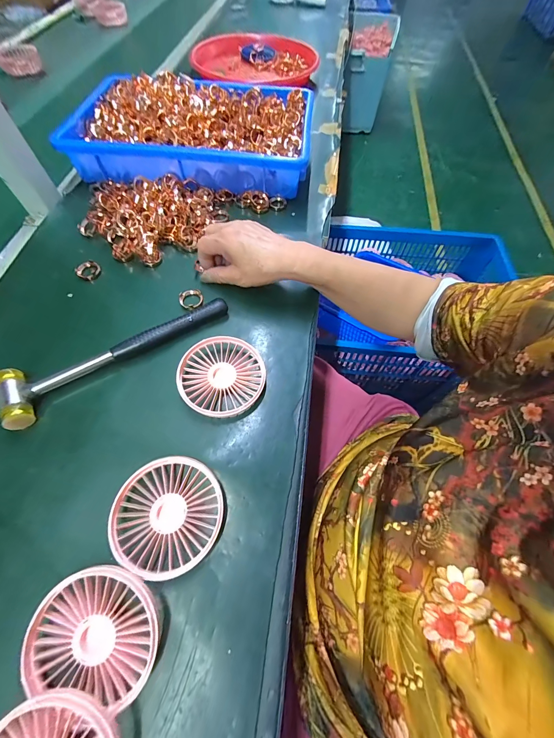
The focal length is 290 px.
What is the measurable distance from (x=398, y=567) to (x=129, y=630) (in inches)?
7.79

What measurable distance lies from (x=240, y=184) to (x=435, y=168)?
74.34 inches

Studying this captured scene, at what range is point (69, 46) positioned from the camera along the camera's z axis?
77.9 centimetres

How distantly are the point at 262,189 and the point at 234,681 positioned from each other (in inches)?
21.79

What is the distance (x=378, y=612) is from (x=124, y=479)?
0.761 feet

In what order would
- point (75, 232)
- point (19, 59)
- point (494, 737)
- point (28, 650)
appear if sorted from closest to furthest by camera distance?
point (494, 737) < point (28, 650) < point (75, 232) < point (19, 59)

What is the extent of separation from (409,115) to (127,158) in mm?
2319

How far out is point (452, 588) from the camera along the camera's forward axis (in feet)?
0.592

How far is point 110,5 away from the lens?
2.545ft

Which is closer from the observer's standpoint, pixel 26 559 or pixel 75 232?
pixel 26 559

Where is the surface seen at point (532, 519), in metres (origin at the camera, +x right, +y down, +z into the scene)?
(0.149, 0.088, 0.169)

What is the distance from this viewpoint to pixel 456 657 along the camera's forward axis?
15.9 centimetres

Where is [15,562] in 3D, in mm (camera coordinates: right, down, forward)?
(-210, 155, 233)

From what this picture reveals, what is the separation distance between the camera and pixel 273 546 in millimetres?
245

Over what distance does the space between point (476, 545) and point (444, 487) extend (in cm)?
3.8

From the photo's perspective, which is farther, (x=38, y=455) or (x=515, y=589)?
(x=38, y=455)

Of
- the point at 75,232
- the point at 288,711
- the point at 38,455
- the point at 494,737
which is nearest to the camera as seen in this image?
the point at 494,737

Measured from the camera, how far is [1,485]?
262mm

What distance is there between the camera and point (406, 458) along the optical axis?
0.251 meters

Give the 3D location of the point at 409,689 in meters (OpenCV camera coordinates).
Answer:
(0.078, 0.188, 0.171)

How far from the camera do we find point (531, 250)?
145.1cm

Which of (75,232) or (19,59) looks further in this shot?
(19,59)

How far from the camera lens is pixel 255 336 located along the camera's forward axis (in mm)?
340
